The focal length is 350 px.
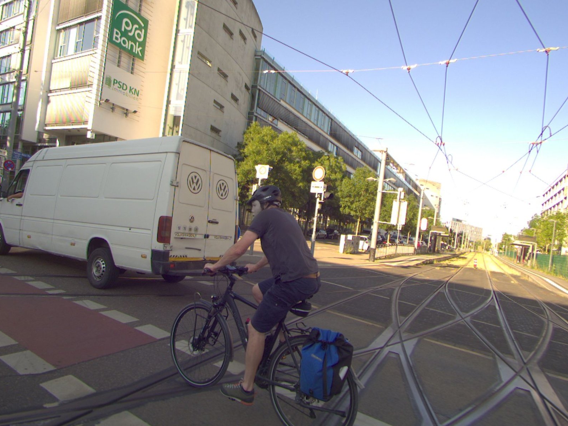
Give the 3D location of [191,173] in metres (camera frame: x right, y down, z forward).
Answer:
(-1.41, -0.58, 5.27)

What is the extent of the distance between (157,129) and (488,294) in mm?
31550

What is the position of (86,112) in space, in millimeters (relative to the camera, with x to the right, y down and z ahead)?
(-17268, -8407, 30125)

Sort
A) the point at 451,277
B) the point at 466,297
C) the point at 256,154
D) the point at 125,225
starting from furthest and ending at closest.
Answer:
the point at 256,154, the point at 451,277, the point at 466,297, the point at 125,225

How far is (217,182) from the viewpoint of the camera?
581 centimetres

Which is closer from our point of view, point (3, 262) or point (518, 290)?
point (3, 262)

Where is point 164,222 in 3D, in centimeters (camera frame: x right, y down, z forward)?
(-179, 14, 515)

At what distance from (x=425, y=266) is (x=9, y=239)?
76.0 feet

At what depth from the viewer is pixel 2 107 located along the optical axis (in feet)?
129

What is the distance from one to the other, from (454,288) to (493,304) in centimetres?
286

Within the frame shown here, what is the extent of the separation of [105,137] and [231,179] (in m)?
32.0

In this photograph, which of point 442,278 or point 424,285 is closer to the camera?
point 424,285

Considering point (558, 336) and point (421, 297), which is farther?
point (421, 297)

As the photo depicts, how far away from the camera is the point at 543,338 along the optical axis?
7.10 metres

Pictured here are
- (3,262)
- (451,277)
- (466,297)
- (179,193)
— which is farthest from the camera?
(451,277)

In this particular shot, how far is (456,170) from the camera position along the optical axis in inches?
762

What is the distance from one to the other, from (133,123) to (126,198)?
2998cm

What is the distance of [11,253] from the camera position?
7622 millimetres

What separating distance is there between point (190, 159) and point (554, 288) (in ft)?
71.3

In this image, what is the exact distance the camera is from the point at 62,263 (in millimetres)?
8037

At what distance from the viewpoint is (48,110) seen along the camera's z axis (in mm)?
33374

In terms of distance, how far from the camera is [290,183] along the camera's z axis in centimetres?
3398

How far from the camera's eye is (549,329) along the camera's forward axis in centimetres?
816
